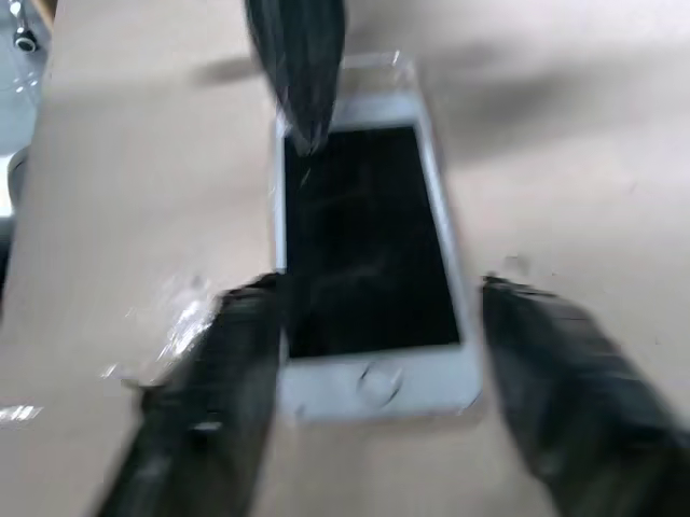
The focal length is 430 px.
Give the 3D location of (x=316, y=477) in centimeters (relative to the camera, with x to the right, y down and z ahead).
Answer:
(-0.6, 5.6, 10.8)

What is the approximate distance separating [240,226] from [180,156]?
3.9cm

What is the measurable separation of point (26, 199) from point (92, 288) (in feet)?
0.156

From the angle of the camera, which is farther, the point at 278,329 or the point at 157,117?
the point at 157,117

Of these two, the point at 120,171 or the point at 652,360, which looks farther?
the point at 120,171

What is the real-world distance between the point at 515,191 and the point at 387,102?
0.185 feet

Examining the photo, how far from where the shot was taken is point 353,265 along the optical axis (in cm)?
13.2

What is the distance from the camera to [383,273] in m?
0.131

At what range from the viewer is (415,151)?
14.9cm

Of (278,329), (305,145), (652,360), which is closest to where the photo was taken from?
(278,329)

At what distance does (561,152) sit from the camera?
5.72 inches

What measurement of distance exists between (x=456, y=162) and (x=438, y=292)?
49mm

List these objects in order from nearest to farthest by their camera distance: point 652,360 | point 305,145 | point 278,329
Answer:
point 278,329, point 652,360, point 305,145

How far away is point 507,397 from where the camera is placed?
9.5cm

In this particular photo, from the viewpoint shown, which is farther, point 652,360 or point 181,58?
point 181,58

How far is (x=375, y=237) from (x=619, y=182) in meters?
0.083

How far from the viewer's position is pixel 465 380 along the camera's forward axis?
116 millimetres

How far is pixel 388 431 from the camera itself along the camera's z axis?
113 mm

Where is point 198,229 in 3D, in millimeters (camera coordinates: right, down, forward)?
(-48, -10, 143)

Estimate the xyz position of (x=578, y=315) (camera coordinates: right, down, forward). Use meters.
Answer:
(0.043, 0.010, 0.077)

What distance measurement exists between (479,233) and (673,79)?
9.8 cm

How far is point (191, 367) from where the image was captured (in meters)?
0.063

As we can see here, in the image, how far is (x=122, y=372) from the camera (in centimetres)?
12.6
